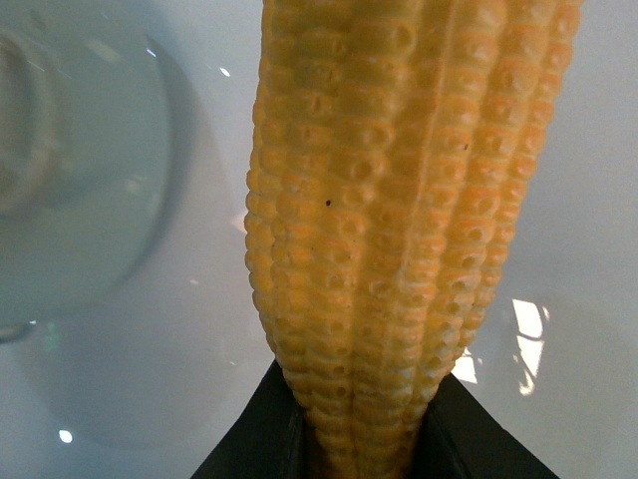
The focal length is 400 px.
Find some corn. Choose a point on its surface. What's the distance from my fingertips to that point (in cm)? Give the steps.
Where the fingertips would meet: at (350, 333), depth ≈ 10.0 cm
Corn: at (404, 112), depth ≈ 5.7 cm
Ahead = object depth − fingertip depth = 5.7 − 10.0 = -4.3 cm
Right of the fingertips ≈ 0.4 cm
Down from the fingertips ≈ -4.2 cm
Straight-line distance = √(ahead² + right² + down²) = √((-4.3)² + 0.4² + (-4.2)²) = 6.0 cm
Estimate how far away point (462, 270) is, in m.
0.06
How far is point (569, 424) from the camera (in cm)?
20.2
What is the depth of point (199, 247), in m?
0.27
